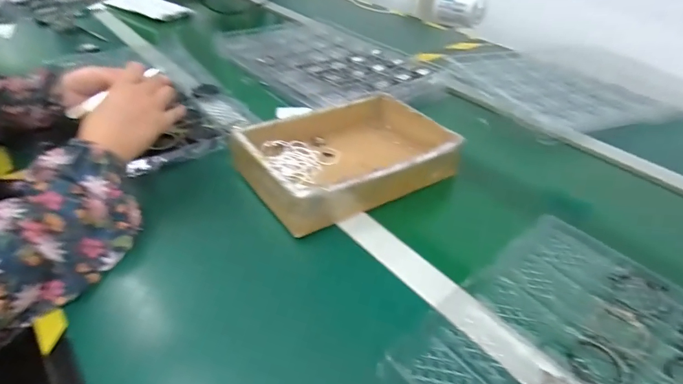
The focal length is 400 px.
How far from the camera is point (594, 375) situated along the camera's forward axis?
1.146ft

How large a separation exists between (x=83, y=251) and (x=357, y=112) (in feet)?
1.377

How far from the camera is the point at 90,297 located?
47.0cm

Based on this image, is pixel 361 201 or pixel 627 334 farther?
pixel 361 201

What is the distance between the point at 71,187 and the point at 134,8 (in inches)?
37.45

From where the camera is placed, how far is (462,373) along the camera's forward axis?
34.2 cm

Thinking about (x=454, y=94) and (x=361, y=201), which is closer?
(x=361, y=201)

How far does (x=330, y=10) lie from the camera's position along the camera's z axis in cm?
134.9

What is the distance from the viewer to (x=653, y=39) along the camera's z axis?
127.0 centimetres

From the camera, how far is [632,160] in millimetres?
640

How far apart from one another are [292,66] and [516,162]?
487 millimetres

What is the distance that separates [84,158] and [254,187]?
18.7 cm

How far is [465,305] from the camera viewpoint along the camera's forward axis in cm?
39.7

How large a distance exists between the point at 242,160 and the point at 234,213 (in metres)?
0.071

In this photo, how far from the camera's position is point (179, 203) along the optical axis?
545 millimetres

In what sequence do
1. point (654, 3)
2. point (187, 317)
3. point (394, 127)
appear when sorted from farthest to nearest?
point (654, 3), point (394, 127), point (187, 317)

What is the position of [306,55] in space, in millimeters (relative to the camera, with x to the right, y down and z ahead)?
(-79, -307, 903)

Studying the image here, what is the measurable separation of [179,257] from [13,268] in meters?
0.181

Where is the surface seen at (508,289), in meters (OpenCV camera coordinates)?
(0.175, 0.102, 0.419)

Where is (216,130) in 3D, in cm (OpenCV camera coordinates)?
(-20.0, -9.9, 64.2)

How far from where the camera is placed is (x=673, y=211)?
607mm

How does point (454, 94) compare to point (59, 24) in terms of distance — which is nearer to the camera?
point (454, 94)

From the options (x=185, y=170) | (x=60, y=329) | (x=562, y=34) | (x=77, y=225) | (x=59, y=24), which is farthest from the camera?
(x=562, y=34)
